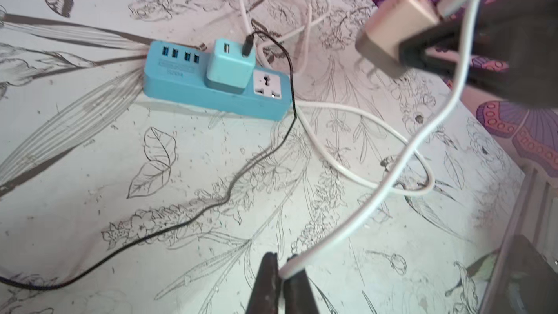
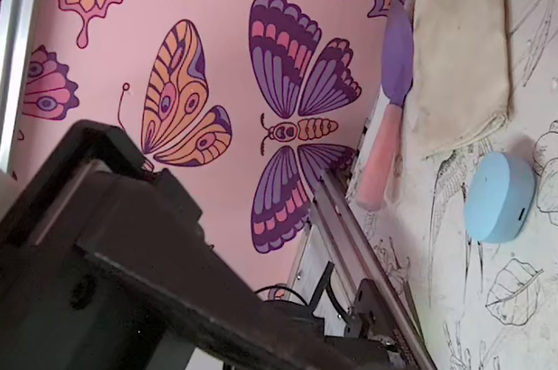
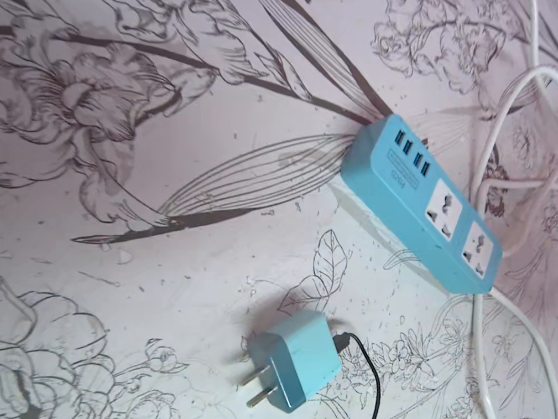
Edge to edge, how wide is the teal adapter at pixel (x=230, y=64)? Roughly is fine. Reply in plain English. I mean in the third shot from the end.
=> 41mm, roughly.
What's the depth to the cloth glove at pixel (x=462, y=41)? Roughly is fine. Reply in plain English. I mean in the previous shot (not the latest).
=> I'd say 473mm.
